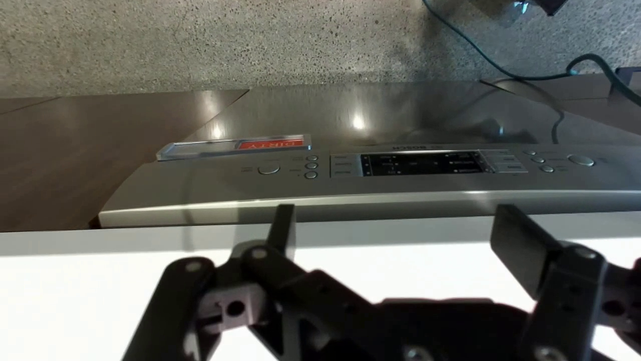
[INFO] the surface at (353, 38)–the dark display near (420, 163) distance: 76 cm
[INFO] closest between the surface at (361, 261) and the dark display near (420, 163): the surface at (361, 261)
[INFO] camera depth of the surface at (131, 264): 27 cm
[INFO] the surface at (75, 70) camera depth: 105 cm
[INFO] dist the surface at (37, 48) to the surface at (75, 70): 11 cm
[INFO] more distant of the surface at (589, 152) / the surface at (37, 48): the surface at (37, 48)
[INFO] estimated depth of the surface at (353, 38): 101 cm
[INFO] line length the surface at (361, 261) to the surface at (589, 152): 27 cm
